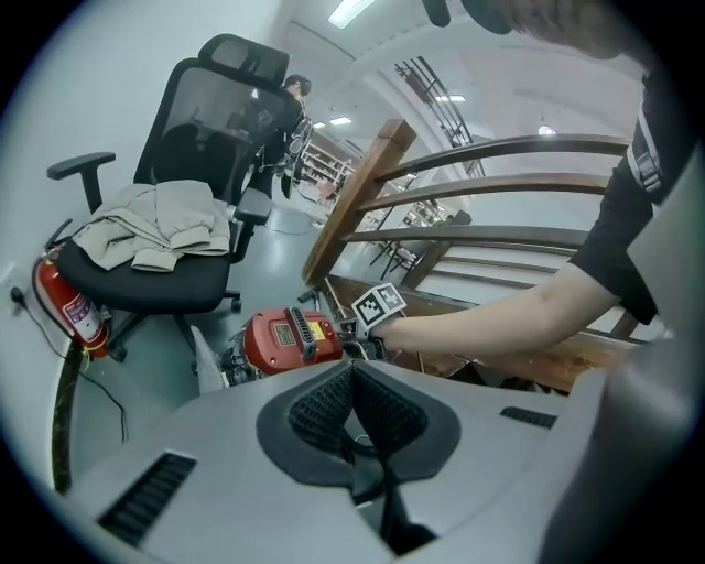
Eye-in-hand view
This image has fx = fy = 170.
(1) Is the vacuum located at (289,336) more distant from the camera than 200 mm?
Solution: yes
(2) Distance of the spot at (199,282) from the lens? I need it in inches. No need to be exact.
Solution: around 13 in
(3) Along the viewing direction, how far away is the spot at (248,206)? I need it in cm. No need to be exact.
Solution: around 34 cm
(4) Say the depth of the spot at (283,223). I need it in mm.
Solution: around 2080 mm
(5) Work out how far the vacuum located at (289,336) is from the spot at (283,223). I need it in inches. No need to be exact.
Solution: around 81 in
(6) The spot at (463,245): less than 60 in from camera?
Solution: no
